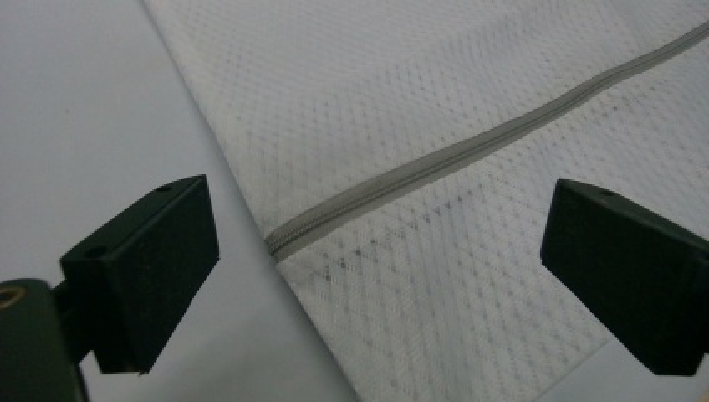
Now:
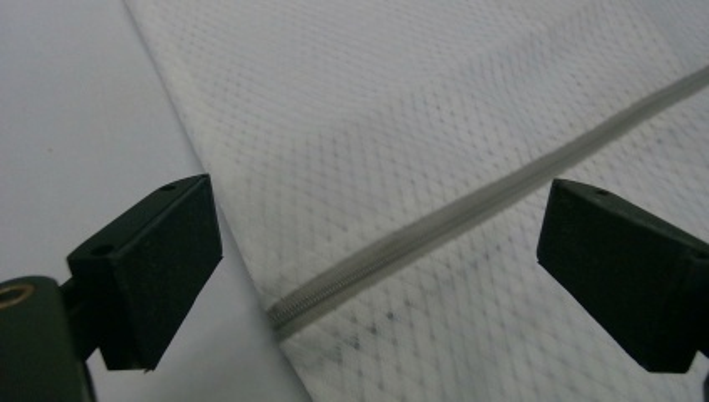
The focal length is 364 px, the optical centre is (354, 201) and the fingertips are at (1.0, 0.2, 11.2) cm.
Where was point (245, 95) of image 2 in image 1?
[246, 66]
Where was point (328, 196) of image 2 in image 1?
[320, 147]
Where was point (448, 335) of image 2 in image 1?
[423, 258]
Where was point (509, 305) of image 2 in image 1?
[477, 239]
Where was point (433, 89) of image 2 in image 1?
[416, 62]
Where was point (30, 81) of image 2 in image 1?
[47, 53]
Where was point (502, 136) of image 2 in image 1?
[476, 102]
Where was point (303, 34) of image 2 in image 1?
[299, 15]
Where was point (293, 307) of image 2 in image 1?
[288, 233]
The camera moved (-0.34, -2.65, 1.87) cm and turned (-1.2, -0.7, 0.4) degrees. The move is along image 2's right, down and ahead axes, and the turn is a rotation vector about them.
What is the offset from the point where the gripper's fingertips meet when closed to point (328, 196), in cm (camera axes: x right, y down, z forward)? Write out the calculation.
In image 1: (320, 147)
Lens distortion: small
Corrected for the turn = (320, 147) rotated by (1.2, 0.7, -0.4) degrees = (324, 139)
Disparity in y = 139 - 196 = -57 px
Pixels from centre = 139 - 201 = -62 px
Depth = (focal length × move down - pixels from centre × move ahead) / disparity = (364 × (-2.65) - (-62) × 1.87) / (-57) = (-964.6 - (-115.94)) / (-57) = -848.66 / (-57) = 14.9 cm
Right of the camera = (x - centre x) × depth / focal length = (328 - 354) × 14.9 / 364 = -1.1 cm
Down from the camera = (y - centre y) × depth / focal length = (196 - 201) × 14.9 / 364 = -0.2 cm
Offset = (right, down, depth) - fingertips = (-1.1, -0.2, 14.9) - (1.0, 0.2, 11.2) = (-2.1, -0.4, 3.7) cm
Between the fingers? no
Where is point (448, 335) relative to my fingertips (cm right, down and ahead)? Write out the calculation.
In image 1: (423, 258)
Lens distortion: small
Corrected for the turn = (423, 258) rotated by (1.2, 0.7, -0.4) degrees = (428, 250)
Disparity in y = 250 - 335 = -85 px
Pixels from centre = 250 - 201 = 49 px
Depth = (focal length × move down - pixels from centre × move ahead) / disparity = (364 × (-2.65) - 49 × 1.87) / (-85) = (-964.6 - 91.63) / (-85) = -1056.23 / (-85) = 12.4 cm
Right of the camera = (x - centre x) × depth / focal length = (448 - 354) × 12.4 / 364 = 3.2 cm
Down from the camera = (y - centre y) × depth / focal length = (335 - 201) × 12.4 / 364 = 4.6 cm
Offset = (right, down, depth) - fingertips = (3.2, 4.6, 12.4) - (1.0, 0.2, 11.2) = (2.2, 4.4, 1.2) cm
Between the fingers? no
